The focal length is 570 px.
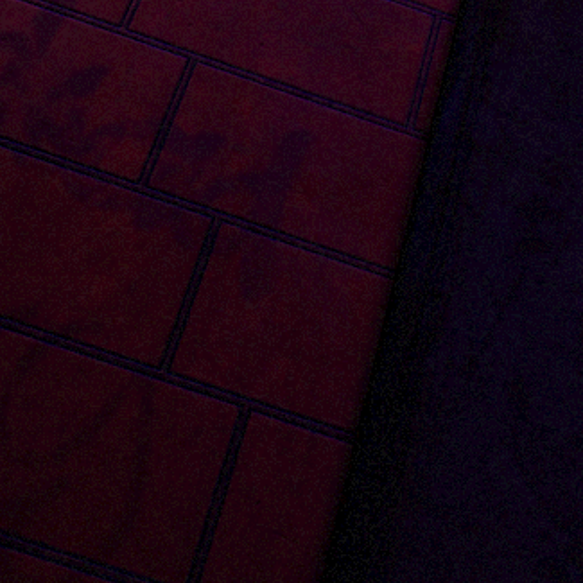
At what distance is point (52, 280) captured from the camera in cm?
158

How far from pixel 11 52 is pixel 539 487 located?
74.8 inches

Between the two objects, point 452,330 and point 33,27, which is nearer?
point 452,330

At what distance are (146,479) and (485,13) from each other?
1.67m

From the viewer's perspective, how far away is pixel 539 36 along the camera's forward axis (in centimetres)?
170

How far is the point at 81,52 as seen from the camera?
175 centimetres

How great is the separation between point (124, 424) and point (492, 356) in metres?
0.96

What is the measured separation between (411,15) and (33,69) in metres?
1.31

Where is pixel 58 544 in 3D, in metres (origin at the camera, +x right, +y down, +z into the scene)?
(-0.59, 0.63, 1.44)

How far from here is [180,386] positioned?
1586 mm

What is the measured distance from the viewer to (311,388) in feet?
5.44

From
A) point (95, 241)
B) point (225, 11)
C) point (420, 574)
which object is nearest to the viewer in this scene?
point (420, 574)

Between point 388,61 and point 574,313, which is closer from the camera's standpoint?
point 574,313

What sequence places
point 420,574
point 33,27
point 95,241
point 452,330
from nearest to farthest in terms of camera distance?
point 420,574 < point 452,330 < point 95,241 < point 33,27

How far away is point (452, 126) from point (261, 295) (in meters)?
0.75

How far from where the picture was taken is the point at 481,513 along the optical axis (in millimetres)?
1351

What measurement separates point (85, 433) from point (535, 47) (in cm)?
167

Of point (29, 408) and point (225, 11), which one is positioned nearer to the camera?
point (29, 408)

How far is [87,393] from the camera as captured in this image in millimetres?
1532

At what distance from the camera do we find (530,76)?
1662 mm

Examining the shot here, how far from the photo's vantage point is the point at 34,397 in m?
1.50

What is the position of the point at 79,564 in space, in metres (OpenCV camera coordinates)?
(-0.54, 0.68, 1.44)

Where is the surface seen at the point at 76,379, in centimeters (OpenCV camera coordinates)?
(-59, 24, 154)
